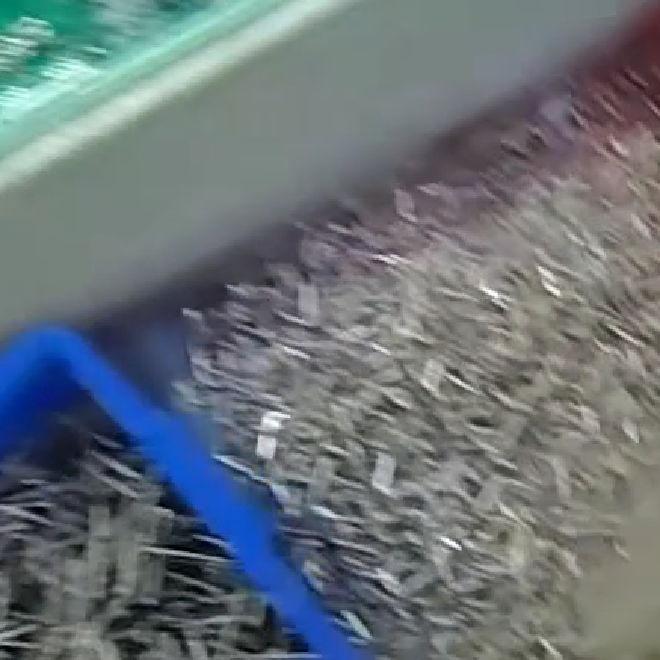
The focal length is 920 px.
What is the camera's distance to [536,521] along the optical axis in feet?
0.913

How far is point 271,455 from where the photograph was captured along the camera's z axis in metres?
0.276

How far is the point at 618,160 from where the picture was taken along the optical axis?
10.79 inches

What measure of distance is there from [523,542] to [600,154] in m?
0.119

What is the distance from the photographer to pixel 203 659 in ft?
0.878

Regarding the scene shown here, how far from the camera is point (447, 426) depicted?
0.882 feet

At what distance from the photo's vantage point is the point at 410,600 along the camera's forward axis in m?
0.273

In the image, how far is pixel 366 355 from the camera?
0.278 meters

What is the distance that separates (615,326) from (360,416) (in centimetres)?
8.0

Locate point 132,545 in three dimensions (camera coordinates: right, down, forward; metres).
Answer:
(-0.053, 0.058, 0.264)

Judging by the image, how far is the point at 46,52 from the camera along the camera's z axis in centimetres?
24.5

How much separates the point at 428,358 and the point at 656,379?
0.068 metres

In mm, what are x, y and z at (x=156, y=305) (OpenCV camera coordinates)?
(-53, -8, 289)

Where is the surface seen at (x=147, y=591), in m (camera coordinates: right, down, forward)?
(-0.048, 0.069, 0.260)

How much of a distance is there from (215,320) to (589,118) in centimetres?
13.0

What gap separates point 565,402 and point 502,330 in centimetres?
2.8

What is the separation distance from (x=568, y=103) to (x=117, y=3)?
0.445 feet

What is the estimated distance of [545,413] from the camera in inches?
10.62
